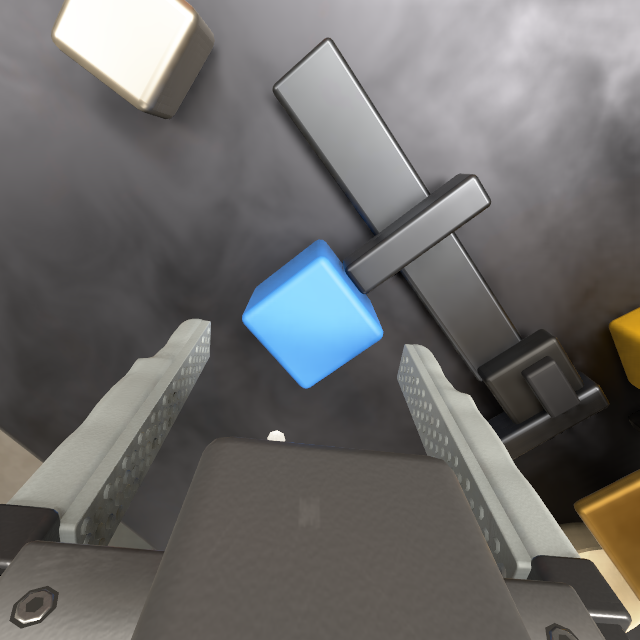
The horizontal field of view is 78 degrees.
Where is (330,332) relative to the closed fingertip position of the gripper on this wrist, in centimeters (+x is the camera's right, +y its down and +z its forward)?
(1.0, -0.7, 1.6)

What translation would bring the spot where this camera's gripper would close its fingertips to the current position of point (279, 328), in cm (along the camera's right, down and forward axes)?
(-1.3, -0.9, 1.5)

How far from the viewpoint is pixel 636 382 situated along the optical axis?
9.50 inches

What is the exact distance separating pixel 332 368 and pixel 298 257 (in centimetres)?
6.1

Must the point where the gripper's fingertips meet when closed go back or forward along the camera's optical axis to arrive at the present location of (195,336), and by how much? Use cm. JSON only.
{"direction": "back", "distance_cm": 2.2}

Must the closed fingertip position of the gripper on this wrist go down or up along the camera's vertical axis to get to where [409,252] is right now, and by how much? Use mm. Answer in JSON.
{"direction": "up", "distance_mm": 45}

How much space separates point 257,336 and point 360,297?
52mm

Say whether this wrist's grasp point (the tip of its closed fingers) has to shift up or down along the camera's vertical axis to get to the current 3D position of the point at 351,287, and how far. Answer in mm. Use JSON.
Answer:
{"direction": "up", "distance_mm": 28}

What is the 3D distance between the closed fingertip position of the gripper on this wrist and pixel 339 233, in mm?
79

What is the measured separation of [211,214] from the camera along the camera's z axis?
0.698 ft

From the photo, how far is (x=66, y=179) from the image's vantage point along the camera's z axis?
20.5 centimetres

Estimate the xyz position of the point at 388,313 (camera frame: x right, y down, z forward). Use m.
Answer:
(0.041, -0.004, 0.235)

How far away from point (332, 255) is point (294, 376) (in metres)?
0.063

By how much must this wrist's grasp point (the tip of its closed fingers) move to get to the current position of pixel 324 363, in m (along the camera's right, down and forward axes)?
(0.008, 0.008, 0.022)

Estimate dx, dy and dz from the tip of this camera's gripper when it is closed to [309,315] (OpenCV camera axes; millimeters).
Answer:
(1, -15, 13)

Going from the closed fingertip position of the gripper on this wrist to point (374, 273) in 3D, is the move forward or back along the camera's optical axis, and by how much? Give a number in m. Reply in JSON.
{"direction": "forward", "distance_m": 0.027}

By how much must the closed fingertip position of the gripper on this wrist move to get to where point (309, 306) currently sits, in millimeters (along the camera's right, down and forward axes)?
(1, -19, 11)

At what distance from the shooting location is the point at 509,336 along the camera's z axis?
23.0 cm

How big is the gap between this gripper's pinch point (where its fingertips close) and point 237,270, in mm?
80

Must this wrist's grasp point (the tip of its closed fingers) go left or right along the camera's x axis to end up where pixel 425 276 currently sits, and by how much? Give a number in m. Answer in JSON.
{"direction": "right", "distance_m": 0.063}
